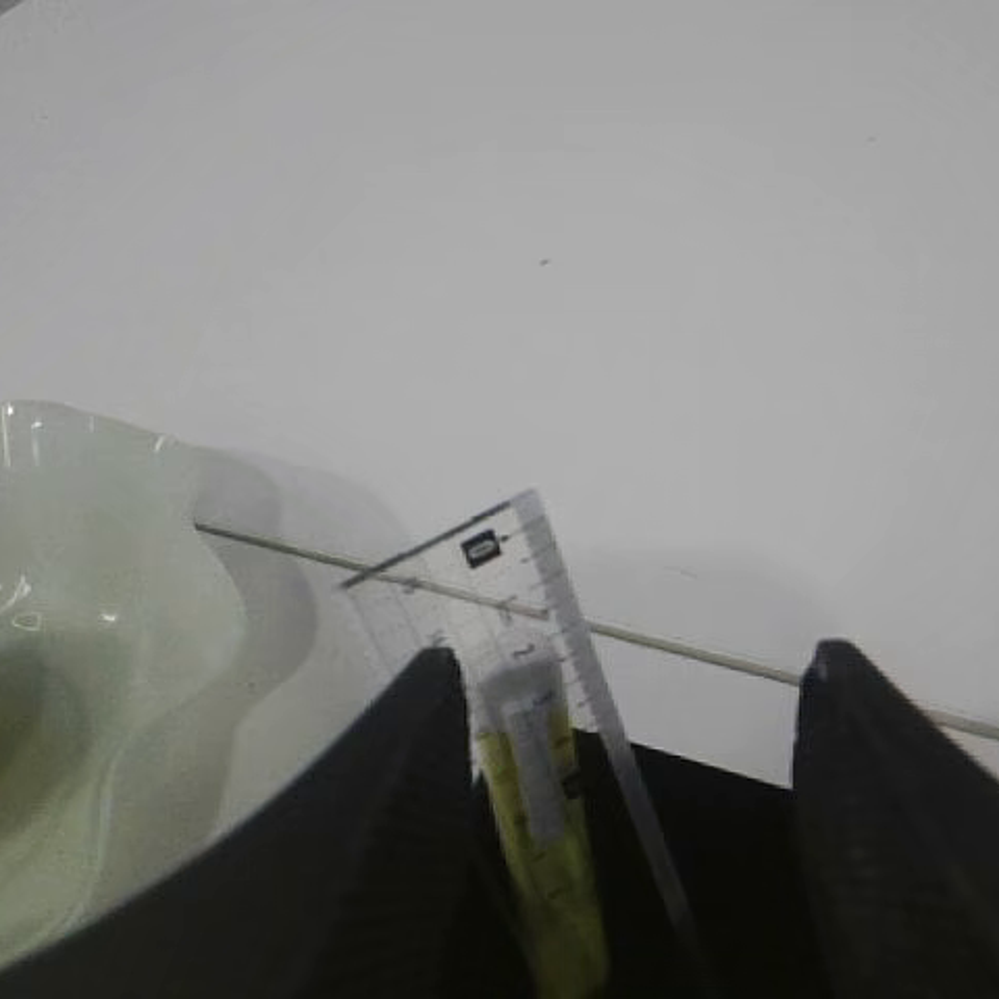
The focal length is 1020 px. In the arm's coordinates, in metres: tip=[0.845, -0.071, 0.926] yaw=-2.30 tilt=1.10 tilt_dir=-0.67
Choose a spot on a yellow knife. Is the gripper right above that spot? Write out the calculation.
Yellow knife: at (544, 856)
Where the gripper would land: (670, 842)
Offset right in the picture: about -0.022 m
Offset up in the picture: about 0.001 m
Picture right, in the arm's axes = (cos(yaw), sin(yaw)) = (cos(-2.30), sin(-2.30)) = (-0.666, -0.746)
Picture up, in the arm's axes = (-sin(yaw), cos(yaw)) = (0.746, -0.666)
Move = offset right * picture right + offset up * picture up = -0.022 * (-0.666, -0.746) + 0.001 * (0.746, -0.666) = (0.015, 0.016) m
Goal = tip + move = (0.845, -0.071) + (0.015, 0.016) = (0.860, -0.055) m
Length of the move = sqrt(0.015^2 + 0.016^2) = 0.022 m
Lined up (within 0.02 m)? 0.022 >= 0.02, so no
